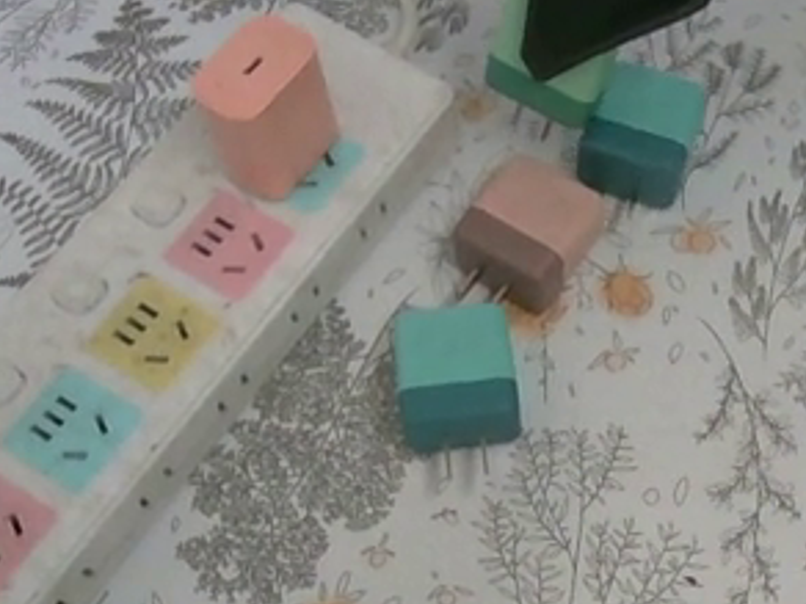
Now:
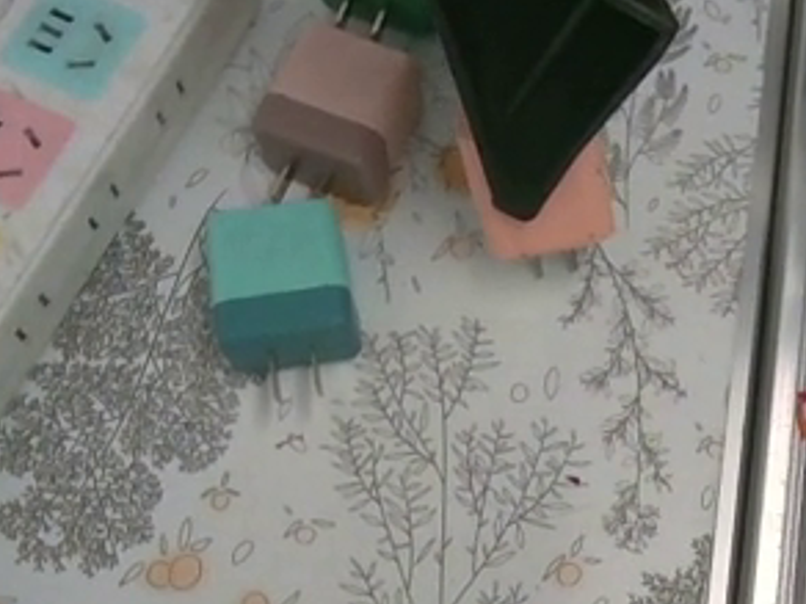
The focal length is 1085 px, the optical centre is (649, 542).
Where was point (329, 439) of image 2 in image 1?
[479, 517]
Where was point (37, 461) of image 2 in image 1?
[225, 505]
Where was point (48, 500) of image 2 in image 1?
[229, 539]
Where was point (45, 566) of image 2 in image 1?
[219, 597]
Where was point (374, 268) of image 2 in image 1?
[536, 371]
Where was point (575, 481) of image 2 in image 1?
[692, 581]
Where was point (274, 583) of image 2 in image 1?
out of view
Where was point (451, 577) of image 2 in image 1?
out of view
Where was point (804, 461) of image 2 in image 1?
out of view
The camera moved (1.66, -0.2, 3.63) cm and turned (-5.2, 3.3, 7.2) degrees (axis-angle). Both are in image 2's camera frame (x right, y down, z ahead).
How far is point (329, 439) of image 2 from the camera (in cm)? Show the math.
Match in image 1: (479, 517)
Lens distortion: small
With the camera's turn undone = (479, 517) rotated by (5.2, -3.3, -7.2) degrees = (405, 443)
Disparity in x = 405 − 329 = 76 px
Pixels from centre = 405 − 649 = -244 px
Depth = (focal length × move right − pixels from centre × move ahead) ÷ disparity = (1085 × 1.66 − (-244) × 3.63) ÷ 76 = (1801.1 − (-885.72)) ÷ 76 = 2686.82 ÷ 76 = 35.4 cm
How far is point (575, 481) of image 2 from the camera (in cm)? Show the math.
Match in image 1: (692, 581)
Lens distortion: small
With the camera's turn undone = (692, 581) rotated by (5.2, -3.3, -7.2) degrees = (628, 481)
Disparity in x = 628 − 575 = 53 px
Pixels from centre = 628 − 649 = -21 px
Depth = (focal length × move right − pixels from centre × move ahead) ÷ disparity = (1085 × 1.66 − (-21) × 3.63) ÷ 53 = (1801.1 − (-76.23)) ÷ 53 = 1877.33 ÷ 53 = 35.4 cm
